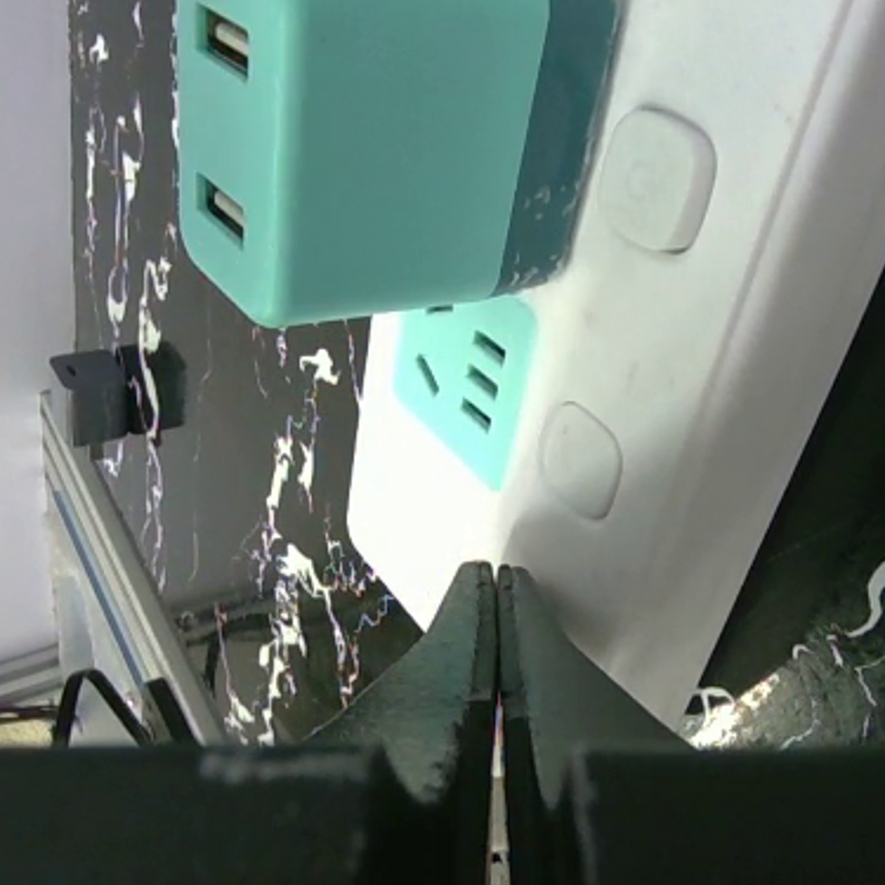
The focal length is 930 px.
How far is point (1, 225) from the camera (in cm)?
48.3
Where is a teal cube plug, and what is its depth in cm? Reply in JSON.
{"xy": [371, 112], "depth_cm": 9.3}
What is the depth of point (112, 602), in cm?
54.6
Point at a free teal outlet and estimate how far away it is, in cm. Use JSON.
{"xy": [466, 383], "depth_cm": 15.1}
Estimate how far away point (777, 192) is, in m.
0.10
